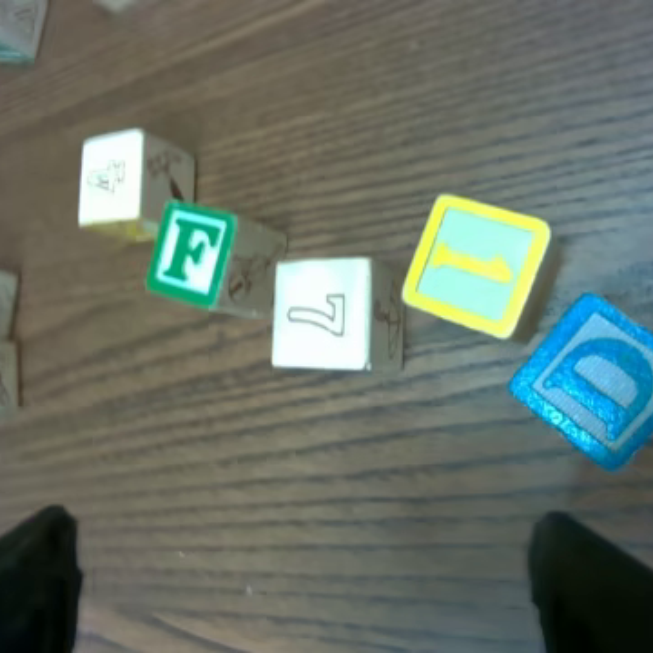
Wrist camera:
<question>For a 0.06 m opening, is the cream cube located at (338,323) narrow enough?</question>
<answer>yes</answer>
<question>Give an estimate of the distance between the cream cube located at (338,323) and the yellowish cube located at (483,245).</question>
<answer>around 0.043 m</answer>
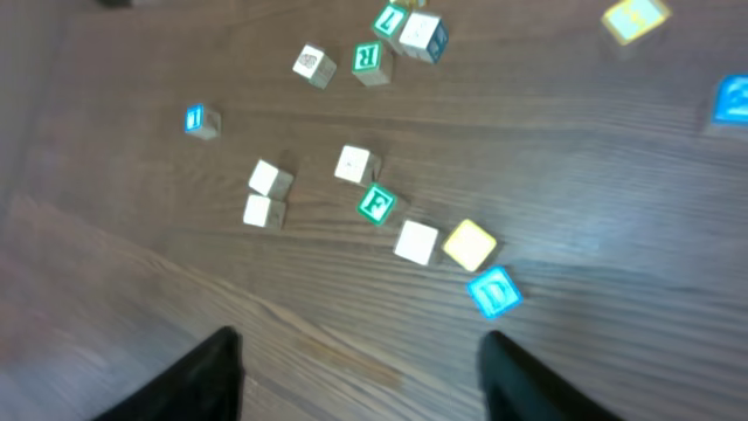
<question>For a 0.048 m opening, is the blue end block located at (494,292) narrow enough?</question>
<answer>yes</answer>
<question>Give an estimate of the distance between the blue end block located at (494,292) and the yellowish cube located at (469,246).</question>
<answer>around 0.039 m</answer>
